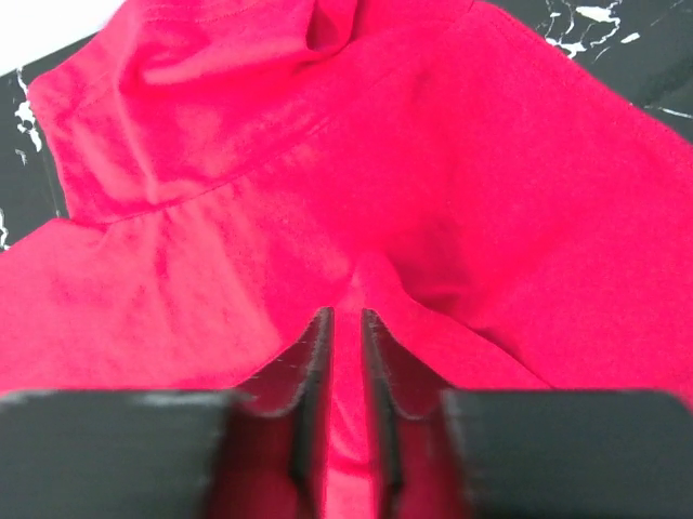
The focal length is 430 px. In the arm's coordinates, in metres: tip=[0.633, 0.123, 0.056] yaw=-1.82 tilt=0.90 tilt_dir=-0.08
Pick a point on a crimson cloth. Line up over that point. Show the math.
Crimson cloth: pixel (275, 161)
Spot straight below the gripper: (365, 309)
Offset right in the image ≈ -0.038 m
Offset up in the image ≈ 0.066 m
Image right, in the arm's axes = (cos(yaw), sin(yaw)) = (cos(-1.82), sin(-1.82)) = (-0.247, -0.969)
Image up, in the arm's axes = (-sin(yaw), cos(yaw)) = (0.969, -0.247)
Move = offset right * image right + offset up * image up = -0.038 * (-0.247, -0.969) + 0.066 * (0.969, -0.247) = (0.073, 0.021) m
New position = tip + move = (0.633, 0.123) + (0.073, 0.021) = (0.706, 0.144) m
Distance to move = sqrt(0.073^2 + 0.021^2) = 0.076 m
Lined up already (within 0.02 m)? 0.076 >= 0.02, so no
